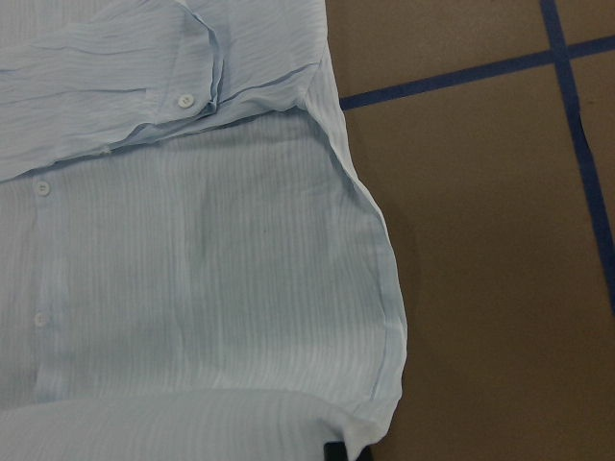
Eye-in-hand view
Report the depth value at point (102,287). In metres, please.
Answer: 0.351 m.
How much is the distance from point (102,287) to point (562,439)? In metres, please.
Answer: 0.338 m.
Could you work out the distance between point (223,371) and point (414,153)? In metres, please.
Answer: 0.207 m.
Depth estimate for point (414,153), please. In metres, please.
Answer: 0.313 m.
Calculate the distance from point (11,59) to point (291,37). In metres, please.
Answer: 0.272 m.
